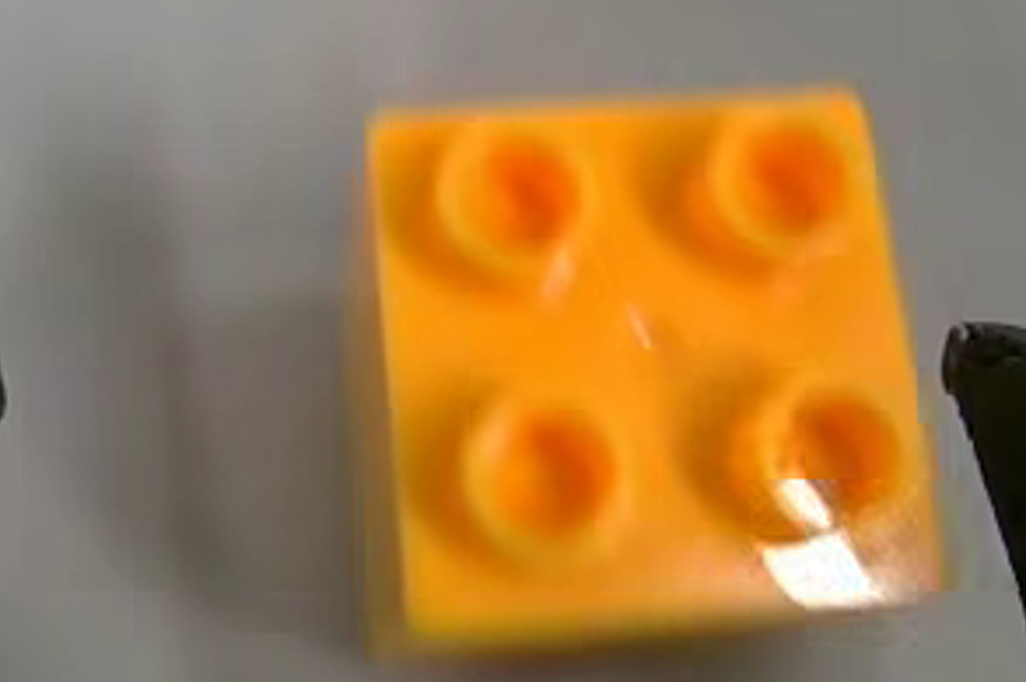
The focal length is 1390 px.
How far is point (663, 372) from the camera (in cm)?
9.0
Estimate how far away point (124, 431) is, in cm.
11.1
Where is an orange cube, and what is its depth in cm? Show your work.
Location: (639, 365)
Edges: (620, 100), (658, 638)
Span in pixels = √((658 - 620)² + (638 - 100)²) = 539 px
Real span ≈ 3.6 cm
Distance from the camera = focal length × real span / span in pixels = 1390 × 3.6 / 539 = 9.3 cm
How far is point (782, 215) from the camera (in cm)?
9.3
